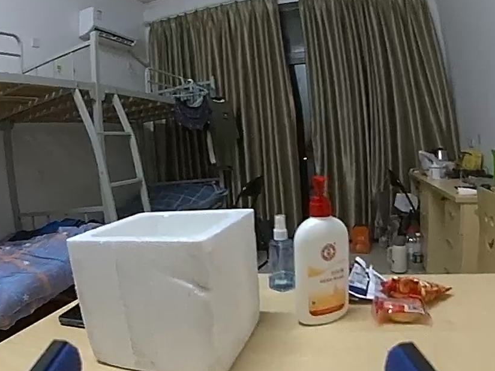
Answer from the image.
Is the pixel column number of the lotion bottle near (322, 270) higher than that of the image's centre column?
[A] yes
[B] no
A
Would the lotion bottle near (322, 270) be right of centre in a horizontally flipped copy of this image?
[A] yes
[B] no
B
